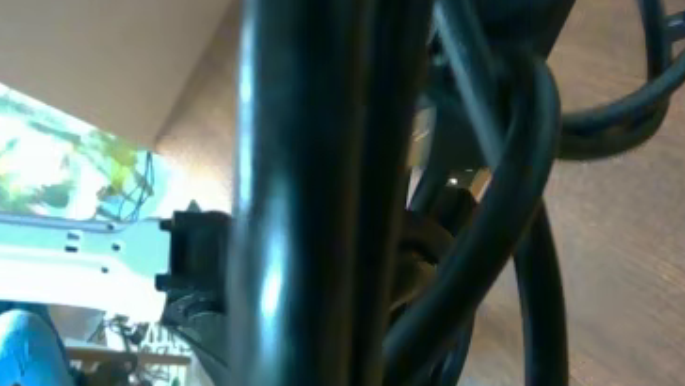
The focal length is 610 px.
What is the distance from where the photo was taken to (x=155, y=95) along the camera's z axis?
965 millimetres

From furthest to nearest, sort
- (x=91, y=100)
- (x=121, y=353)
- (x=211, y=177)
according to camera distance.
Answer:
(x=121, y=353) → (x=91, y=100) → (x=211, y=177)

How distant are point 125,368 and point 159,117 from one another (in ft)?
4.32

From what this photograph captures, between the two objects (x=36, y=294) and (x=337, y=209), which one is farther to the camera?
(x=36, y=294)

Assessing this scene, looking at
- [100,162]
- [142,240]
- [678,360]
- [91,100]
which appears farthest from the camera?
[100,162]

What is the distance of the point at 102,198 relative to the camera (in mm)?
2603

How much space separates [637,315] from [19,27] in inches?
32.82

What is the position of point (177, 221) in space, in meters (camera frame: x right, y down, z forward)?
(-0.121, 0.021, 0.438)

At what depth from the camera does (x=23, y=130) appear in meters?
2.35

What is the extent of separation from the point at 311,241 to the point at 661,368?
34.7 cm

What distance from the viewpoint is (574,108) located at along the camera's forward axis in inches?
17.65

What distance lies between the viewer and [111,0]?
87.9cm

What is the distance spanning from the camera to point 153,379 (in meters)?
2.08

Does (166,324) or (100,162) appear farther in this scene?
(100,162)

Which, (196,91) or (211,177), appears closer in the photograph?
(211,177)

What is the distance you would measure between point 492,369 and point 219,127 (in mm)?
538

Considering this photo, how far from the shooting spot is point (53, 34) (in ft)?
2.80

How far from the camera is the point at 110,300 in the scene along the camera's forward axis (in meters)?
0.41

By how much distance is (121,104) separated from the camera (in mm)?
944

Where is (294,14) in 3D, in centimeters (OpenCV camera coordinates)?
(-0.5, -1.8, 6.0)

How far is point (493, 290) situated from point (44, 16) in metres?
0.74

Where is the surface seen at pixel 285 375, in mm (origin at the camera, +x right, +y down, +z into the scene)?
(-6, 20, 65)

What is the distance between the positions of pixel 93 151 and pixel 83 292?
2.30 meters
